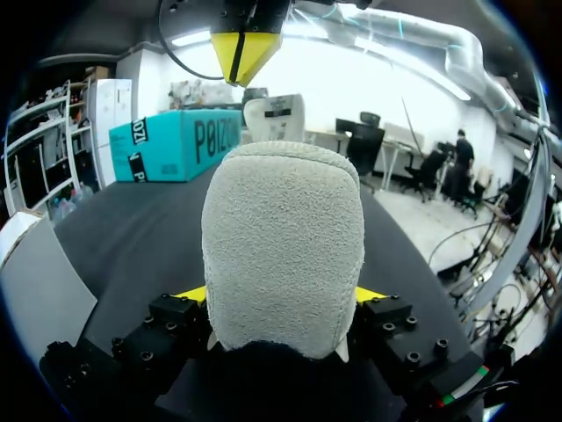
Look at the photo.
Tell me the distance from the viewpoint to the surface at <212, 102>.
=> About 2.357 meters.
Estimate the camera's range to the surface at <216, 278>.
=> About 0.063 meters.
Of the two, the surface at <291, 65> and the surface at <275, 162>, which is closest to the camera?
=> The surface at <275, 162>.
